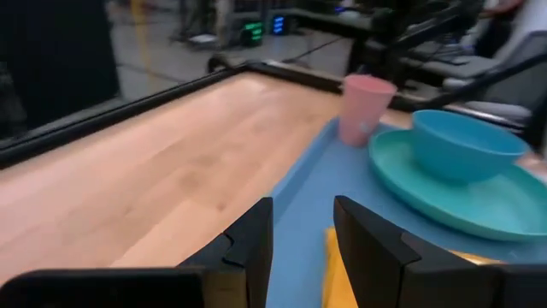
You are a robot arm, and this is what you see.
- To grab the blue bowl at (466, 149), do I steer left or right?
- right
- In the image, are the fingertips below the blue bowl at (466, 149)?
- yes
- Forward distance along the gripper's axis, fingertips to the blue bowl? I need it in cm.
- 23.4 cm
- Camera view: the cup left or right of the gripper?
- right
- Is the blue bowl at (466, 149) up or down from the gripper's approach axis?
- down
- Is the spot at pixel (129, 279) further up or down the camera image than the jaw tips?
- down
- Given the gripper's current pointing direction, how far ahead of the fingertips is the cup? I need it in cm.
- 34.4 cm
